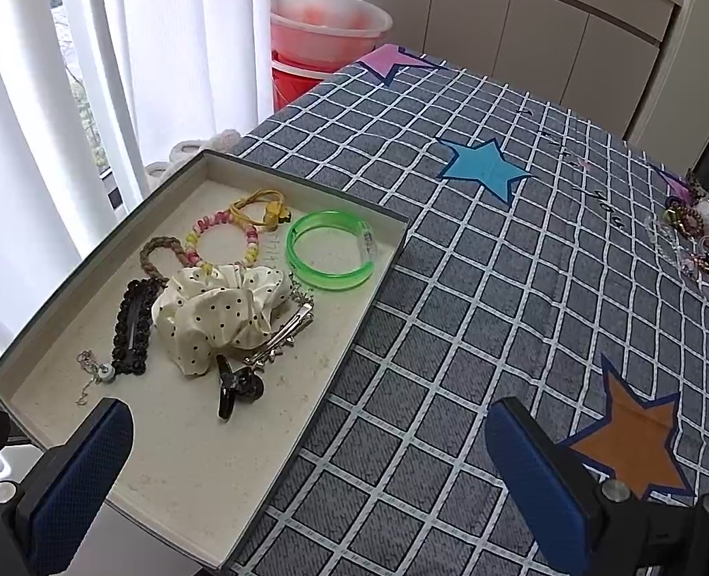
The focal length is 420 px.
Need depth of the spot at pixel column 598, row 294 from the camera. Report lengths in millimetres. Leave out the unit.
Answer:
366
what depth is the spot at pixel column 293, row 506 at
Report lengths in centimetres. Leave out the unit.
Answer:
23.1
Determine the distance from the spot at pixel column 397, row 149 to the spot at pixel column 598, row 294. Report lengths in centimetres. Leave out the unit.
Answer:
27.0
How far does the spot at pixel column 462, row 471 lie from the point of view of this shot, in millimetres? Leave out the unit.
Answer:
256
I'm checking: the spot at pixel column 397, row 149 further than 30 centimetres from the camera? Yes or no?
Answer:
yes
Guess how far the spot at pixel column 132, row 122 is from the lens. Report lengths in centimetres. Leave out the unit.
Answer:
69.6
